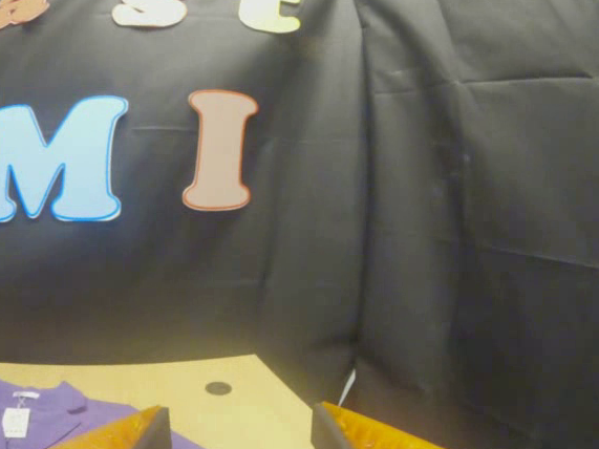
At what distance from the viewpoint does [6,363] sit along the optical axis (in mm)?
479

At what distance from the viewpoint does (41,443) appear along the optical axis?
0.952 feet

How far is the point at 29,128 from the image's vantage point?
1.779 feet

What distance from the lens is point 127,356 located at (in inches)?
25.64

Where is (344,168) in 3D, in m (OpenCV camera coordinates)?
(0.114, -0.157, 0.823)

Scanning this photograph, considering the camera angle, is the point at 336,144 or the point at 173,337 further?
the point at 336,144

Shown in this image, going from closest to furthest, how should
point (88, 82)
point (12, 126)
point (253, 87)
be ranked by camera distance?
point (12, 126), point (88, 82), point (253, 87)

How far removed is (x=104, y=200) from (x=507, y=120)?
2.805 ft

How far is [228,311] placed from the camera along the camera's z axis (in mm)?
776

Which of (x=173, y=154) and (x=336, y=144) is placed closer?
(x=173, y=154)

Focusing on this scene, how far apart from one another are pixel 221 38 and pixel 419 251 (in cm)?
77.0

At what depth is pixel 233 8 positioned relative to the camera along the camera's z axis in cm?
76.8

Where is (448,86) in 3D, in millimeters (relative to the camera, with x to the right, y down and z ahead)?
(345, -353, 653)

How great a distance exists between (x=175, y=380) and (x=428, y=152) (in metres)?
0.78

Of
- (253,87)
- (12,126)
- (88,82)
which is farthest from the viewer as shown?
(253,87)

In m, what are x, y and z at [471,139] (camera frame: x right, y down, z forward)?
(0.365, -0.206, 0.626)

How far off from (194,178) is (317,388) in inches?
27.78

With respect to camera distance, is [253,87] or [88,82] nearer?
[88,82]

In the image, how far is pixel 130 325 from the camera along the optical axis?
2.166 feet

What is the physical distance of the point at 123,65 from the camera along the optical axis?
25.51 inches

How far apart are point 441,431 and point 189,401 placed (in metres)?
0.62

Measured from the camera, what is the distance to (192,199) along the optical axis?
0.73 meters

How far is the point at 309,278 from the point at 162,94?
0.61m
